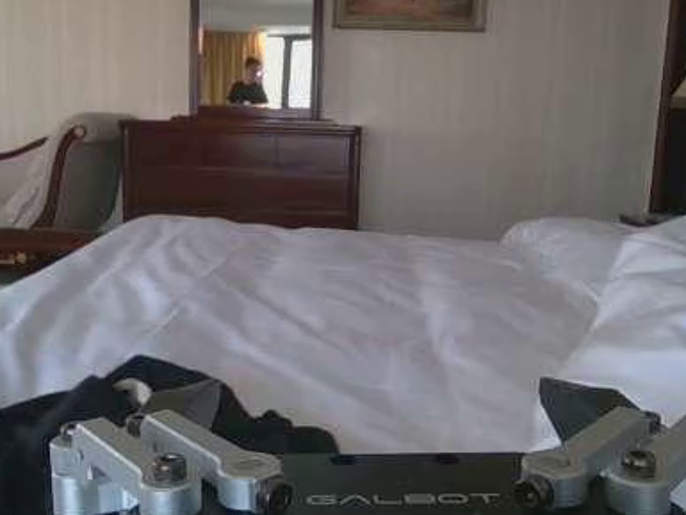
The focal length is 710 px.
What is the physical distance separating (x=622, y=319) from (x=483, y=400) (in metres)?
0.319

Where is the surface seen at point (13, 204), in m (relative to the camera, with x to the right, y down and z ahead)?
(-1.605, -0.263, 3.393)

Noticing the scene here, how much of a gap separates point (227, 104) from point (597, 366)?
351.7cm

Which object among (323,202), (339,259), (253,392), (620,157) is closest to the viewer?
(253,392)

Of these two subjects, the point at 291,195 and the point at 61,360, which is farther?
the point at 291,195

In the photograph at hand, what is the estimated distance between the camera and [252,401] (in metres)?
0.767

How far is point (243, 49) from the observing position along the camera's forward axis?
3.708m

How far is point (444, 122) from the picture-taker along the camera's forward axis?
376.1 centimetres

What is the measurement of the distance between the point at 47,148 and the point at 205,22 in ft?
3.571

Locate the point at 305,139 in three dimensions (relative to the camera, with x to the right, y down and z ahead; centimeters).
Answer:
(-17.8, -56.4, 333.4)

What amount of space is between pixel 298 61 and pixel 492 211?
1.328 meters

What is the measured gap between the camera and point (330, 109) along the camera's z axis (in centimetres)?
377.7

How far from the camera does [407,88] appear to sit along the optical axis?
12.264 feet

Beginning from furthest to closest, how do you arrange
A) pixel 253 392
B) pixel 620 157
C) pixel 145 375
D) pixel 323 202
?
pixel 620 157 → pixel 323 202 → pixel 253 392 → pixel 145 375

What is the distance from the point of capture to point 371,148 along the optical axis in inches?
149.70

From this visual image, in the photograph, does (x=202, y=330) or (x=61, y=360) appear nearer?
(x=61, y=360)

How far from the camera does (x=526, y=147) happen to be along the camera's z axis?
376.4 cm

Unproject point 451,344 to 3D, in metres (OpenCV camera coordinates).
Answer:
(0.149, 0.118, 0.962)

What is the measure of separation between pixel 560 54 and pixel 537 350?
10.183 ft

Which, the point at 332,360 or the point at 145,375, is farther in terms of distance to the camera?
the point at 332,360

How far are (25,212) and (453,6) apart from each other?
2.380 m

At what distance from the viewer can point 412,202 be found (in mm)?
3847

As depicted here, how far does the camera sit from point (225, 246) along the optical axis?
151.9 centimetres
